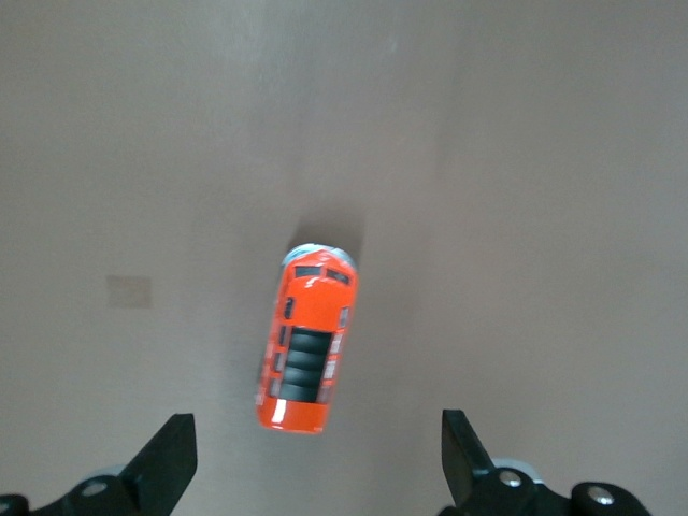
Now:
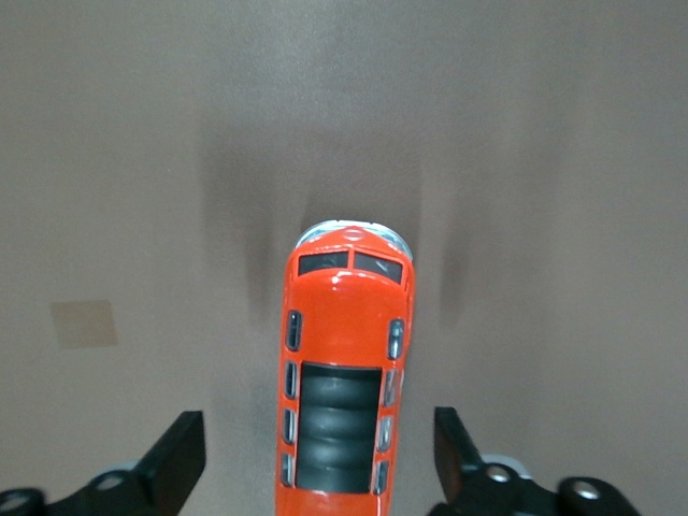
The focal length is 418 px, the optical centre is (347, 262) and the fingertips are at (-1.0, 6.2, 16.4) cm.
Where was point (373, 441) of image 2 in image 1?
[323, 372]
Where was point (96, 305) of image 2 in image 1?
[140, 280]
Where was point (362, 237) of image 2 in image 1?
[329, 258]
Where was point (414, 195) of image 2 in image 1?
[361, 231]
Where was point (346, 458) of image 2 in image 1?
[308, 381]
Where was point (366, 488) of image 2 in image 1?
[315, 399]
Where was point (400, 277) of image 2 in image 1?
[350, 283]
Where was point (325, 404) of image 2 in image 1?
[300, 350]
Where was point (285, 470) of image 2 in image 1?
[272, 387]
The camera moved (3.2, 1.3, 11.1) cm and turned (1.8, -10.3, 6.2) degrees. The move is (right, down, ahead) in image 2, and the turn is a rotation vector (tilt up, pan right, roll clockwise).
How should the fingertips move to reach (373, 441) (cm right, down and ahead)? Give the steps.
Same point in image 1: (323, 372)
Lens distortion: small
Corrected for the turn = (323, 372) rotated by (-1.8, 10.3, -6.2) degrees = (411, 385)
Parallax in y = 385 - 441 = -56 px
Pixels from centre = 385 - 262 = 123 px
Depth = (focal length * move down - pixels from centre * move ahead) / parallax = (418 * 1.3 - 123 * 11.1) / (-56) = (543.4 - 1365.3) / (-56) = -821.9 / (-56) = 14.7 cm
Right of the camera = (x - centre x) * depth / focal length = (373 - 347) * 14.7 / 418 = 0.9 cm
Down from the camera = (y - centre y) * depth / focal length = (441 - 262) * 14.7 / 418 = 6.3 cm
Offset = (right, down, depth) - fingertips = (0.9, 6.3, 14.7) - (-1.0, 6.2, 16.4) = (1.9, 0.1, -1.7) cm
Between the fingers? yes
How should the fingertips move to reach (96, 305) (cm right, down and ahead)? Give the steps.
Same point in image 1: (140, 280)
Lens distortion: small
Corrected for the turn = (140, 280) rotated by (-1.8, 10.3, -6.2) degrees = (230, 308)
Parallax in x = 230 - 96 = 134 px
Pixels from centre = 230 - 347 = -117 px
Depth = (focal length * move right - pixels from centre * move ahead) / parallax = (418 * 3.2 - (-117) * 11.1) / 134 = (1337.6 - (-1298.7)) / 134 = 2636.3 / 134 = 19.7 cm
Right of the camera ~ -12.0 cm
Down from the camera ~ 2.1 cm
Offset = (right, down, depth) - fingertips = (-12.0, 2.1, 19.7) - (-1.0, 6.2, 16.4) = (-11.0, -4.1, 3.3) cm
Between the fingers? no
